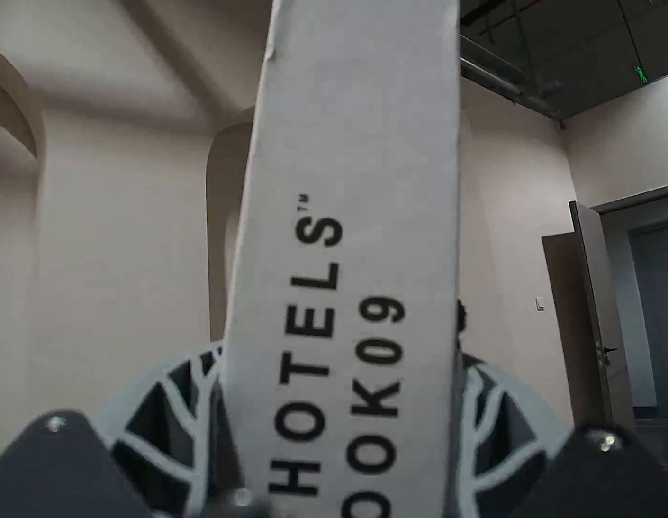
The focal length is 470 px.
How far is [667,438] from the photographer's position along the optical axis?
425.4 centimetres

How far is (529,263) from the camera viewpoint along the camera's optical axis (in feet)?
10.350

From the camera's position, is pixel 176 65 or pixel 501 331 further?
pixel 501 331

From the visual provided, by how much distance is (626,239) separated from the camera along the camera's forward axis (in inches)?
209.22

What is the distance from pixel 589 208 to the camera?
11.338 feet

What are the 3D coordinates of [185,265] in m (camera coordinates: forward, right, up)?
(1.424, -0.460, -0.027)

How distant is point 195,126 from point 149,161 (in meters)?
0.219

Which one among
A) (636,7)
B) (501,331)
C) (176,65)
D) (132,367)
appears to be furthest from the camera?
(636,7)

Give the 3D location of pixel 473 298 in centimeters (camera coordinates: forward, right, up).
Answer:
(232.3, 70.5, -21.0)

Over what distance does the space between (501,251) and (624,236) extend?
3.394m

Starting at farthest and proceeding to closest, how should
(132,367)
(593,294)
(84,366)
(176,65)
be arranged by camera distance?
(593,294) > (176,65) > (132,367) > (84,366)

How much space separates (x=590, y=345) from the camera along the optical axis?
132.41 inches

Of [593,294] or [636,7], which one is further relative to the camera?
[636,7]

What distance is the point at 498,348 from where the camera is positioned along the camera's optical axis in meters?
2.364

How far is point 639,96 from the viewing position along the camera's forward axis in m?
3.444

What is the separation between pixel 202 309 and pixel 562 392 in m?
2.666

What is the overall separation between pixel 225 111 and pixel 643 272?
542.1 cm

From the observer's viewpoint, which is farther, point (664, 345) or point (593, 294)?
point (664, 345)

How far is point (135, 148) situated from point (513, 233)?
8.266 feet

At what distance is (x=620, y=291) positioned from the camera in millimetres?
5305

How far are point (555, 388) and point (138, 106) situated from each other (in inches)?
117.48

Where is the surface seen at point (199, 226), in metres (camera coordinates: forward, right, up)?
(1.480, -0.435, 0.099)

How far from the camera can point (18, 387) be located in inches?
48.50
